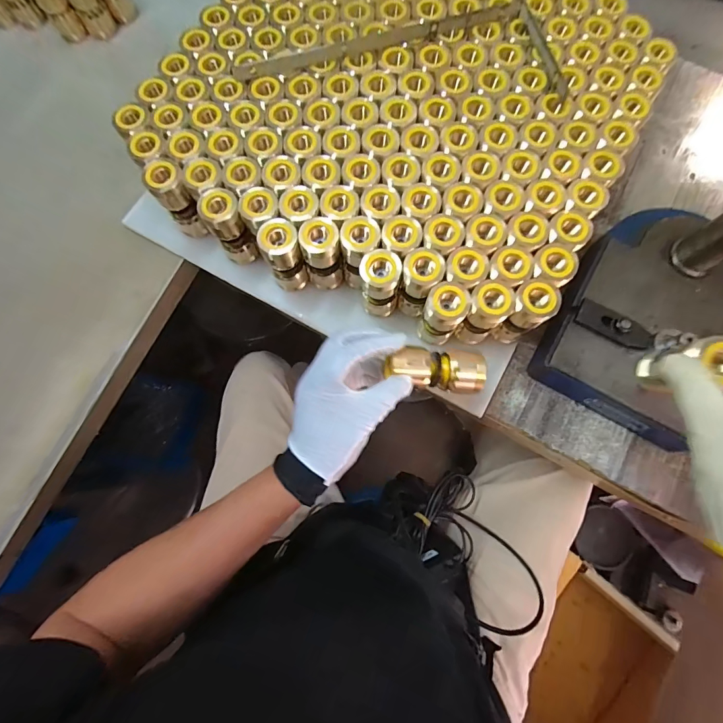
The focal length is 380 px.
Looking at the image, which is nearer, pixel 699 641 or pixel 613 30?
pixel 699 641

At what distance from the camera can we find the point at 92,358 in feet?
1.430

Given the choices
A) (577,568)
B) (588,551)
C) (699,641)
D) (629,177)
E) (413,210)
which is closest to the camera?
(699,641)

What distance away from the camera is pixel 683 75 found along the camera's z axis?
531 mm

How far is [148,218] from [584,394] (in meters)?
0.552

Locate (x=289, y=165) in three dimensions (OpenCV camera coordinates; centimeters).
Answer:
(-7.5, -20.4, 39.5)

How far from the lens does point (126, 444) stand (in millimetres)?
1056

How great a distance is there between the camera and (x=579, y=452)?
1.376 ft

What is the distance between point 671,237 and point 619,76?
18.6 cm

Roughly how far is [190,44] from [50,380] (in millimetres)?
420

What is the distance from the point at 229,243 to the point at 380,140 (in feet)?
0.660

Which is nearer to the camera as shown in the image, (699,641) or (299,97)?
(699,641)

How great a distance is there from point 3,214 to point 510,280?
0.659 m

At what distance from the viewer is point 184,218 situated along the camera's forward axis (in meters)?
0.445

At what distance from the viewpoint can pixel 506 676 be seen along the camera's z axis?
0.454 meters

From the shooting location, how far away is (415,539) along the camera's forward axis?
46.1cm

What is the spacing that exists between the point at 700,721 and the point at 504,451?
1.281 ft

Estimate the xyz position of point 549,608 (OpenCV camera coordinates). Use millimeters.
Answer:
(244, 321, 494)

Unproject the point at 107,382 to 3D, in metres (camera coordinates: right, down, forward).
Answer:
(-0.292, 0.024, 0.437)

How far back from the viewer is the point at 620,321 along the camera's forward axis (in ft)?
1.265

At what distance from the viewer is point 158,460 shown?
1.135 metres

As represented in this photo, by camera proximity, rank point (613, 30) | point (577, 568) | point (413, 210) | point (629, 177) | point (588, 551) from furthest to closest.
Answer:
point (588, 551), point (577, 568), point (629, 177), point (613, 30), point (413, 210)

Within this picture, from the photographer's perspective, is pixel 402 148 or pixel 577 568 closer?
pixel 402 148
